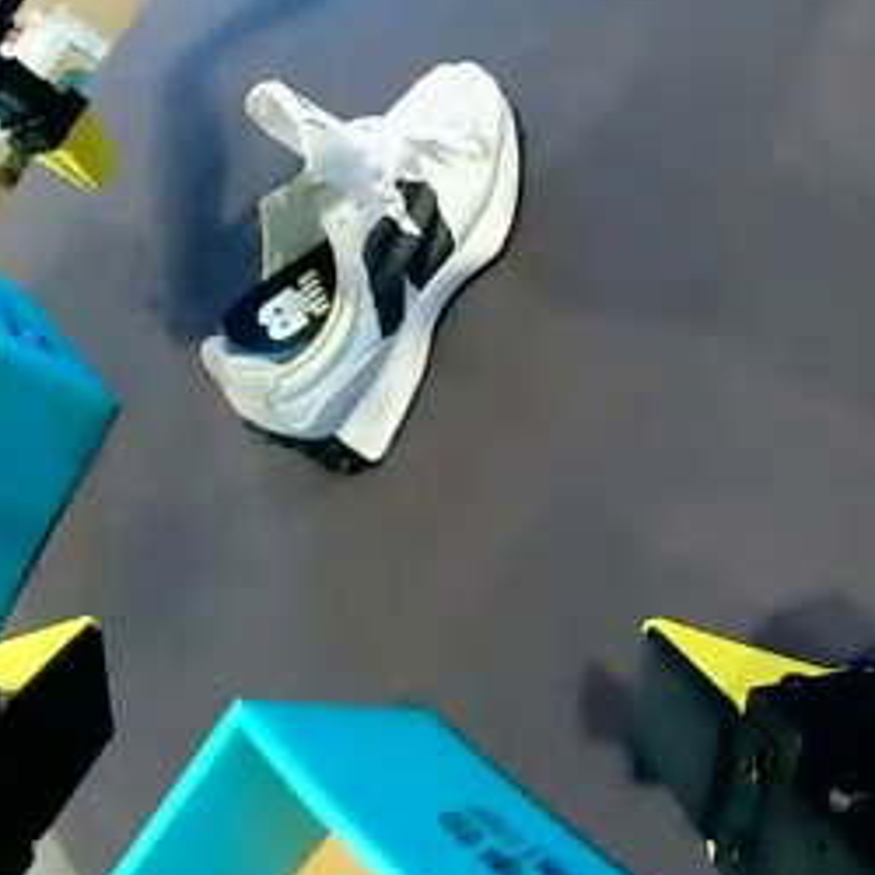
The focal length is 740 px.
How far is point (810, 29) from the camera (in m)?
0.398
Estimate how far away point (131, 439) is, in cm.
62.5
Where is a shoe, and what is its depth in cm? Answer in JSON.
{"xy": [400, 204], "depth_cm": 42.6}
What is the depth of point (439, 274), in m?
0.451
